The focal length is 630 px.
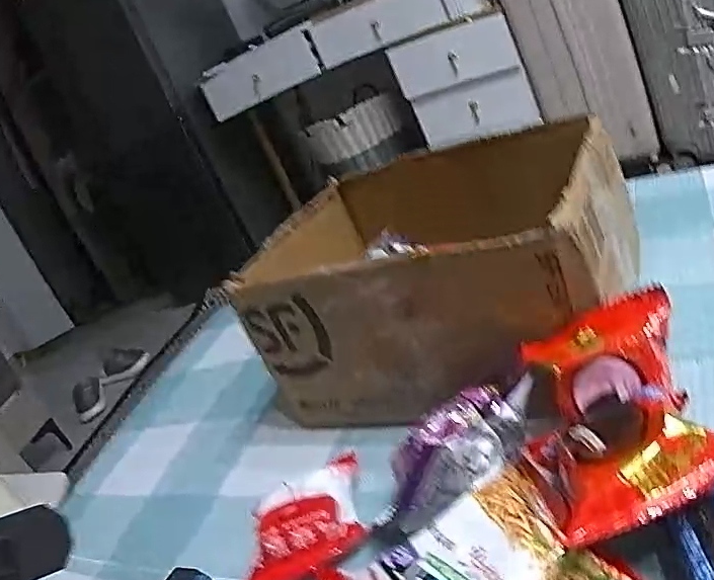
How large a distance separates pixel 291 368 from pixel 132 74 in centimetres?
201.3

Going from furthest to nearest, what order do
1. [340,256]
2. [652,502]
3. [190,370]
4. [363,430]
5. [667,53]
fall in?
[667,53] → [190,370] → [340,256] → [363,430] → [652,502]

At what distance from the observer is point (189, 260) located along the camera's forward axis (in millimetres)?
2491

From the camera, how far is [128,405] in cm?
210.0

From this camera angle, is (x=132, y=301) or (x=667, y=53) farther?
(x=132, y=301)

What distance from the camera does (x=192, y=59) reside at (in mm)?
2092

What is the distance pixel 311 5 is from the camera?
2.093m

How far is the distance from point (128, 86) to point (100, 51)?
190 millimetres

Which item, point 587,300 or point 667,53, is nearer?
point 587,300

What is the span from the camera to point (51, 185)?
8.924 ft

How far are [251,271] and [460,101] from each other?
174.7cm

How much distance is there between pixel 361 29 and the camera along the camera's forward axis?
6.287 ft

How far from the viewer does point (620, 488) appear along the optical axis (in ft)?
0.623

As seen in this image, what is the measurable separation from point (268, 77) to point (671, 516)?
6.732ft

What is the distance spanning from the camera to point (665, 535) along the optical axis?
220mm

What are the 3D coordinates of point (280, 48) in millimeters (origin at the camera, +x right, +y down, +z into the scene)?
(-280, -818, 1973)

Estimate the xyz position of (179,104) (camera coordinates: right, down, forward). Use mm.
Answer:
(-629, -658, 2048)

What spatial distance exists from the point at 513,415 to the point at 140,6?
214.9 centimetres

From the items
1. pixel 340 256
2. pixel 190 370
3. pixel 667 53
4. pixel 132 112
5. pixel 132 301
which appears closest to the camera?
pixel 340 256

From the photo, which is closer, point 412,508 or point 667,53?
point 412,508

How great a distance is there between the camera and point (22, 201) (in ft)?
9.448

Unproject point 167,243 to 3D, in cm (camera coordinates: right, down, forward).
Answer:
(-78.7, -21.1, 249.5)

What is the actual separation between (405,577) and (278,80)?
2021mm
